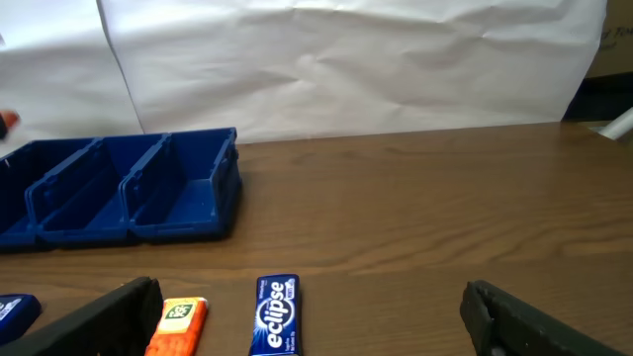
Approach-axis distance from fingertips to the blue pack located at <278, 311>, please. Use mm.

108 mm

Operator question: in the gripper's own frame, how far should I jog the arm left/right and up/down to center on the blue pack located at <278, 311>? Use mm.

Left by 32 mm, down by 145 mm

